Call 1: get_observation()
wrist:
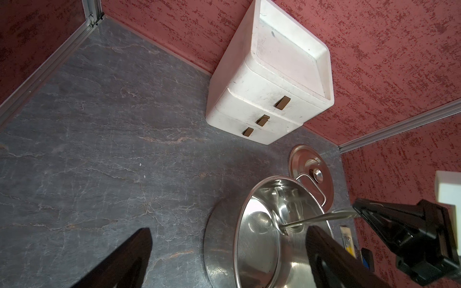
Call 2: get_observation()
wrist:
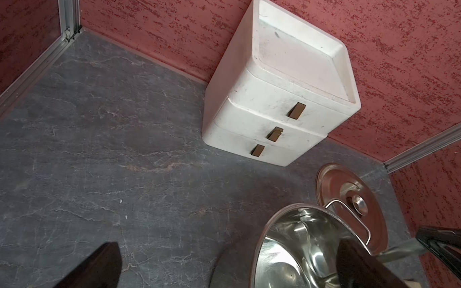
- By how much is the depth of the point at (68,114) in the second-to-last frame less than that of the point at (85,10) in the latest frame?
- 20.5 cm
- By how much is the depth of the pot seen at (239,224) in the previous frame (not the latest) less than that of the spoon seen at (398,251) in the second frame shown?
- 6.2 cm
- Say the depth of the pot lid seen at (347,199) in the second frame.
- about 68.5 cm
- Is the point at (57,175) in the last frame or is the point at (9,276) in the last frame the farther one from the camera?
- the point at (57,175) in the last frame
